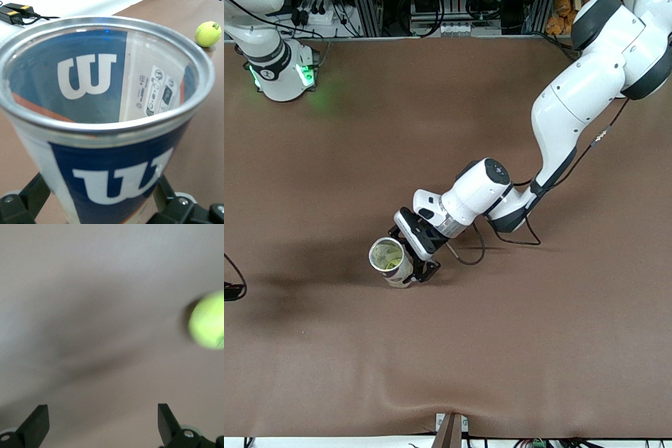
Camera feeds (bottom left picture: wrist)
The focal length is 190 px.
pointing at the tennis ball at 220,319: required horizontal and vertical move
[centimetres]
13.9 cm to the right, then 7.7 cm up.
How much further along its pointing direction must the tool tip go to reach the level of the tennis ball at 220,319, in centimetres?
Roughly 7.0 cm.
